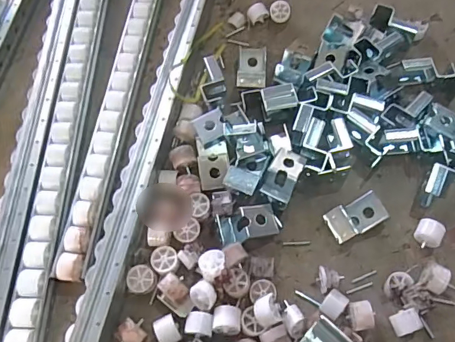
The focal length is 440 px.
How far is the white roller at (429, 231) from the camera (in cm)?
59.8
